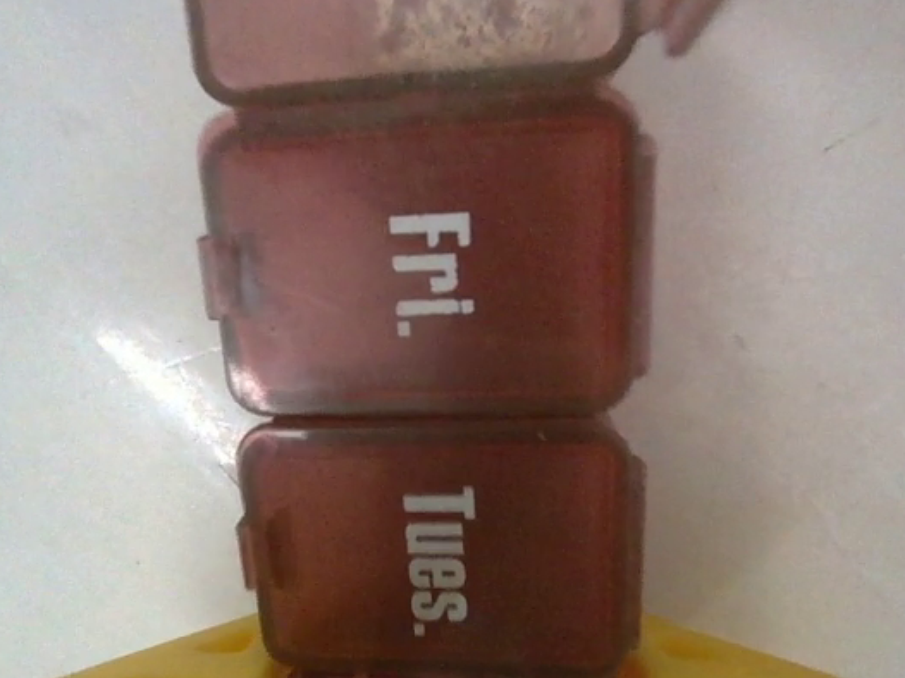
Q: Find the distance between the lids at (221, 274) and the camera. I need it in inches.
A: It's 2.5in away.
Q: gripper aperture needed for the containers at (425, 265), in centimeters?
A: Just about 2.8cm.
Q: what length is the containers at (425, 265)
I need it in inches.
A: 1.6in.
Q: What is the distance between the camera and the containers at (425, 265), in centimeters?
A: Depth: 6.1cm.
